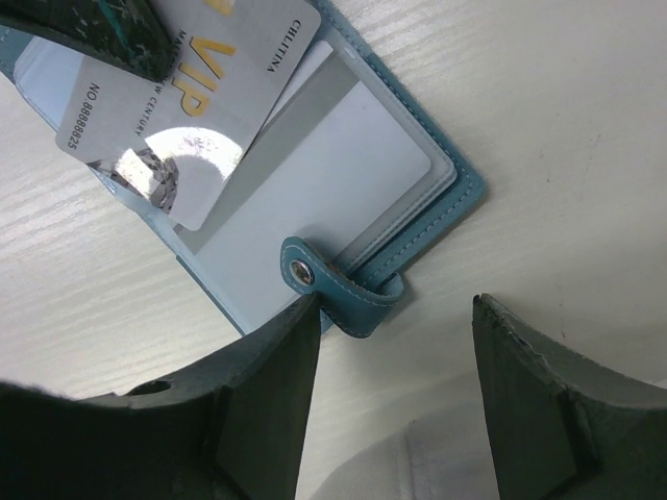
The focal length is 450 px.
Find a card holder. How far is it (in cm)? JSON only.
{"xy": [287, 214], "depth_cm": 14.9}
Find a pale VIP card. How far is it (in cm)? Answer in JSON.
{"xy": [164, 134], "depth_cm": 15.1}
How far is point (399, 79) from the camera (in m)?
0.145
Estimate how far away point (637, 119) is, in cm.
13.5
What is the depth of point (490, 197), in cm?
14.6
